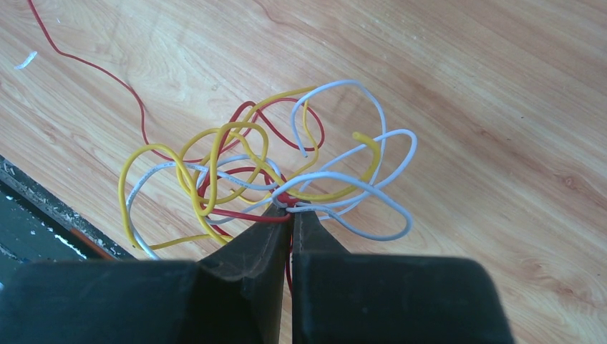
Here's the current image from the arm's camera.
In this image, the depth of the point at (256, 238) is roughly 9.5 centimeters.
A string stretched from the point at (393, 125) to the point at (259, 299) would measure 15.6 centimeters.
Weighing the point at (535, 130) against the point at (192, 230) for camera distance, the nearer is the point at (535, 130).
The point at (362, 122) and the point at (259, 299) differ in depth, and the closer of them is the point at (259, 299).
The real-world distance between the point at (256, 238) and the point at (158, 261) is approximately 6.2 centimeters.
